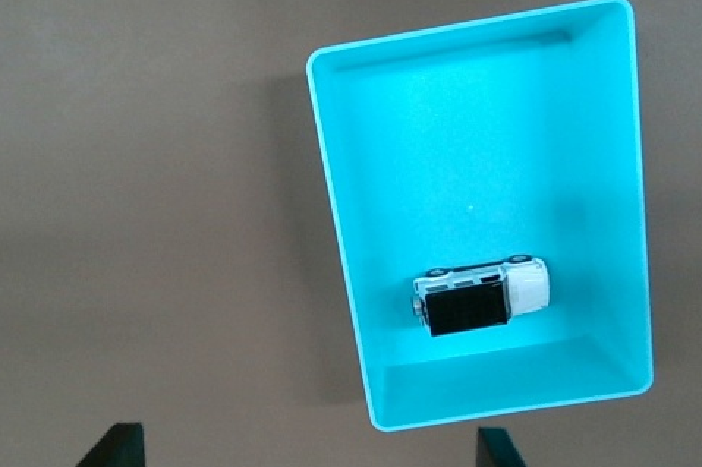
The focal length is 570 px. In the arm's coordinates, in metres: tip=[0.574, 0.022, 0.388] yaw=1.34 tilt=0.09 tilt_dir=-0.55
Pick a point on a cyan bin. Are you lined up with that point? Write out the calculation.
Cyan bin: at (466, 144)
Going straight down, the gripper lands at: (345, 235)
Gap right in the image ~ 0.110 m
Gap up in the image ~ 0.066 m
Image right, in the arm's axes = (cos(yaw), sin(yaw)) = (cos(1.34), sin(1.34)) = (0.229, 0.973)
Image up, in the arm's axes = (-sin(yaw), cos(yaw)) = (-0.973, 0.229)
Move = gap right * image right + gap up * image up = 0.110 * (0.229, 0.973) + 0.066 * (-0.973, 0.229) = (-0.039, 0.122) m
Goal = tip + move = (0.574, 0.022) + (-0.039, 0.122) = (0.535, 0.144) m
Distance to move = sqrt((-0.039)**2 + 0.122**2) = 0.128 m
Lined up (within 0.02 m)? 0.128 >= 0.02, so no
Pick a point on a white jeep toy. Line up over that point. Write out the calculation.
White jeep toy: at (481, 294)
Going straight down, the gripper lands at: (345, 235)
Gap right in the image ~ 0.114 m
Gap up in the image ~ -0.057 m
Image right, in the arm's axes = (cos(yaw), sin(yaw)) = (cos(1.34), sin(1.34)) = (0.229, 0.973)
Image up, in the arm's axes = (-sin(yaw), cos(yaw)) = (-0.973, 0.229)
Move = gap right * image right + gap up * image up = 0.114 * (0.229, 0.973) + (-0.057) * (-0.973, 0.229) = (0.082, 0.098) m
Goal = tip + move = (0.574, 0.022) + (0.082, 0.098) = (0.656, 0.120) m
Distance to move = sqrt(0.082**2 + 0.098**2) = 0.128 m
Lined up before the move (within 0.02 m)? 0.128 >= 0.02, so no
